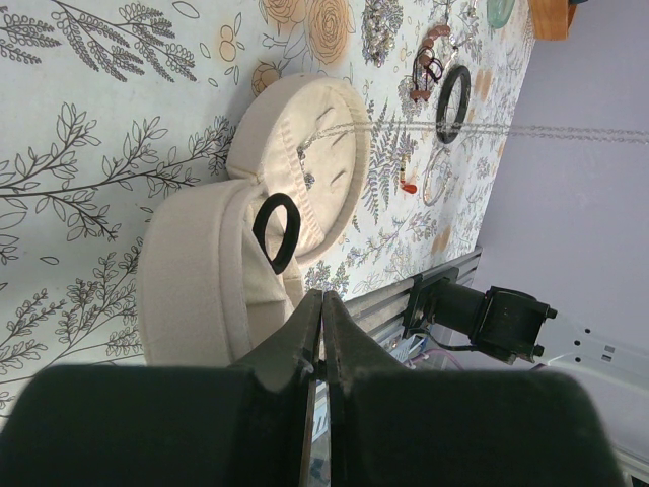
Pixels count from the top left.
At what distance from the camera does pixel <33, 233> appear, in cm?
12.3 centimetres
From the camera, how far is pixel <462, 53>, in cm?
39.2 centimetres
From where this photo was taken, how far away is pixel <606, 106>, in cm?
67.8 centimetres
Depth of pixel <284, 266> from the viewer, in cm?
17.3 centimetres
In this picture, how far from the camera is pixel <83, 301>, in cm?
14.3 centimetres
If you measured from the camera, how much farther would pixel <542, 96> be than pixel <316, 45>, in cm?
51.3 centimetres
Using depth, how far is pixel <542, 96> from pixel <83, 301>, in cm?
81.2 centimetres
